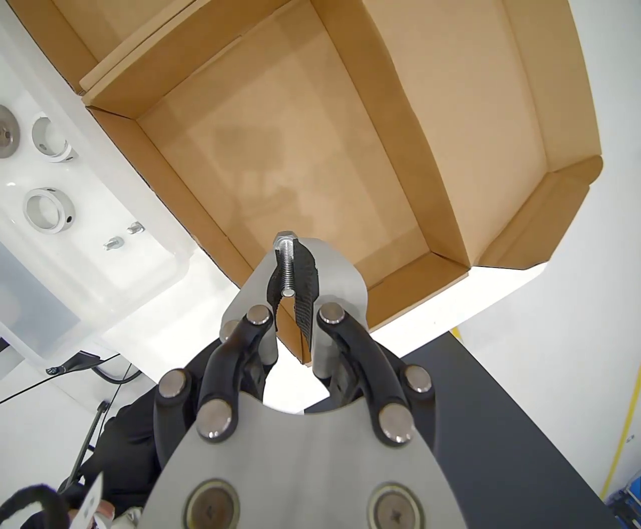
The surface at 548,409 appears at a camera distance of 166 centimeters.
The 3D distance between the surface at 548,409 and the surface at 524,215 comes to 244 centimeters.
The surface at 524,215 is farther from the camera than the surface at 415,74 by 8 centimeters.
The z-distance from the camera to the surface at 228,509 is 4 centimeters.
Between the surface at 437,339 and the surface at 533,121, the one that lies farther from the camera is the surface at 437,339.
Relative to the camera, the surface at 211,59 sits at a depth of 22 centimeters.
